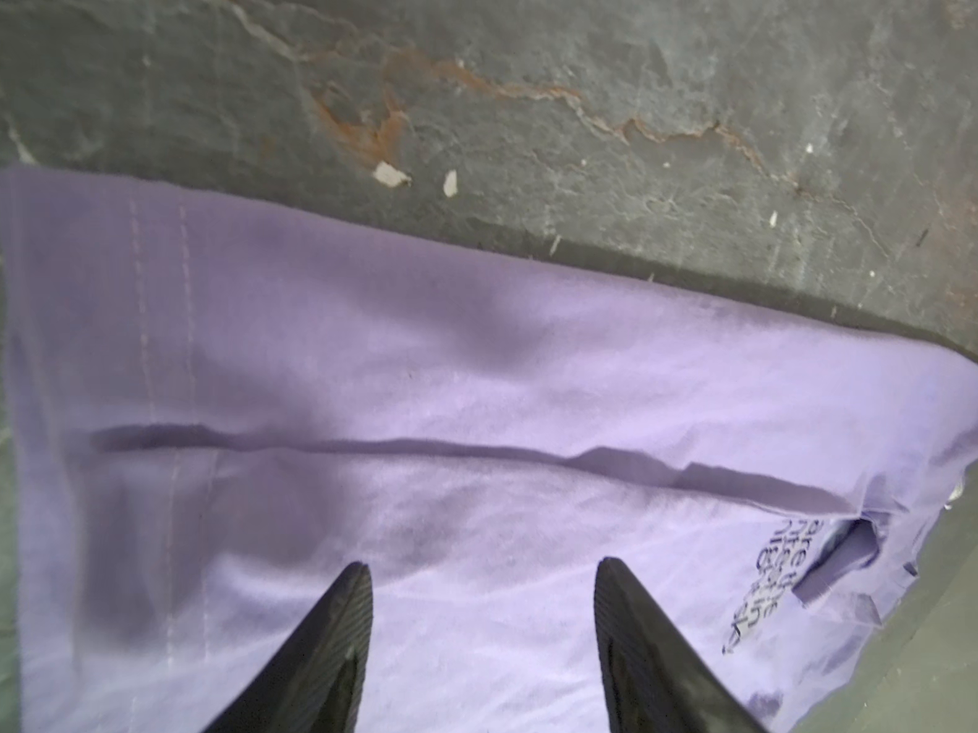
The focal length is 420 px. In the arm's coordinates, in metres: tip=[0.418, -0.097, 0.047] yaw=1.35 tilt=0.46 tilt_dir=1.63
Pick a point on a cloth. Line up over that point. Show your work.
Cloth: pixel (297, 392)
Spot straight below the gripper: (433, 504)
Gap right in the image ~ -0.031 m
Gap up in the image ~ 0.039 m
Image right, in the arm's axes = (cos(yaw), sin(yaw)) = (cos(1.35), sin(1.35)) = (0.219, 0.976)
Image up, in the arm's axes = (-sin(yaw), cos(yaw)) = (-0.976, 0.219)
Move = gap right * image right + gap up * image up = -0.031 * (0.219, 0.976) + 0.039 * (-0.976, 0.219) = (-0.045, -0.022) m
New position = tip + move = (0.418, -0.097) + (-0.045, -0.022) = (0.373, -0.119) m
Distance to move = sqrt((-0.045)**2 + (-0.022)**2) = 0.050 m
Already lined up (within 0.02 m)? 0.050 >= 0.02, so no
